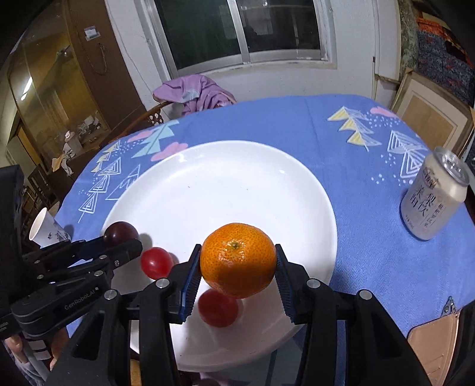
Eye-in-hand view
the depth move for the white oval plate at pixel (x=207, y=186) to reach the small orange at pixel (x=238, y=259), relative to the camera, is closer
Sliding the white oval plate at pixel (x=207, y=186) over to the small orange at pixel (x=238, y=259) would move it in the image in this vertical direction: down.
